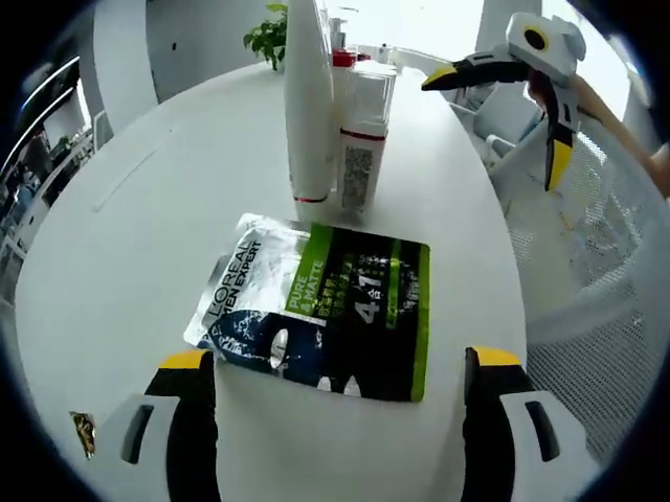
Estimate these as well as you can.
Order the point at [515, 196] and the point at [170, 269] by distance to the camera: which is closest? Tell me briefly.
The point at [170, 269] is nearer.
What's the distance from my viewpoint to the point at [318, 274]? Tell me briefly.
15.2 centimetres or so.
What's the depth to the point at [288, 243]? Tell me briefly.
Looks like 16.6 centimetres.
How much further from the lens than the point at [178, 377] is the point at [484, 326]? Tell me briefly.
The point at [484, 326] is farther by 7.4 centimetres.
